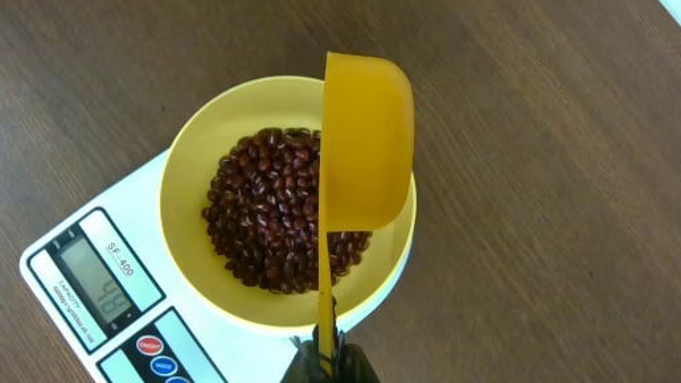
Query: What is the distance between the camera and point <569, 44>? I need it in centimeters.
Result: 33.0cm.
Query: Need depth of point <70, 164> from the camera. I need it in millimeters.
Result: 276mm.
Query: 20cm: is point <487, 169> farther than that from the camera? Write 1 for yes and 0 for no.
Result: 1
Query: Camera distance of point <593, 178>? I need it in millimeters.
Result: 310mm.
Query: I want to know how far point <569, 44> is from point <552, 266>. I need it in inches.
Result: 6.7in.
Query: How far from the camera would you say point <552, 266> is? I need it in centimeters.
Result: 29.4cm.
